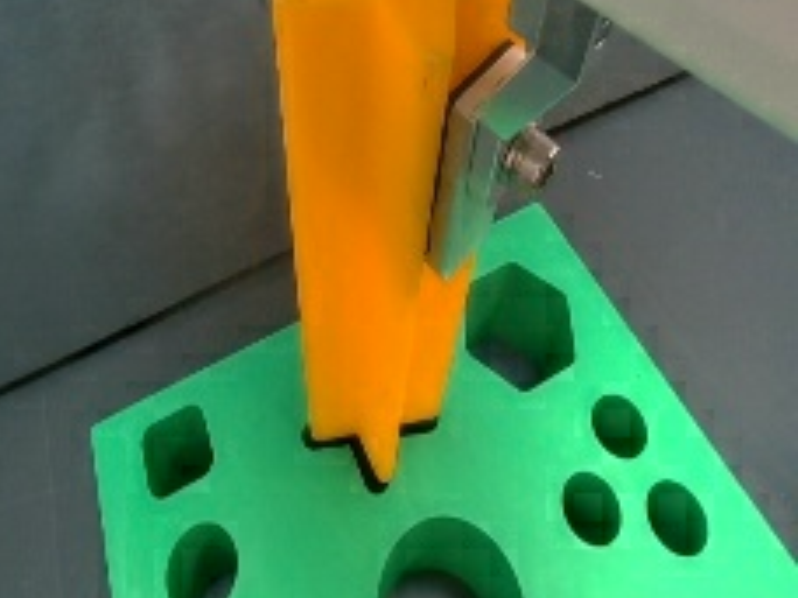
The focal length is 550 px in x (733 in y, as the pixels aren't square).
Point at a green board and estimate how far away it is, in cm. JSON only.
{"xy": [617, 561], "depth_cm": 19.6}
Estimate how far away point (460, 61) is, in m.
0.126
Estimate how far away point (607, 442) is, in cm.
24.2
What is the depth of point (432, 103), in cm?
11.9
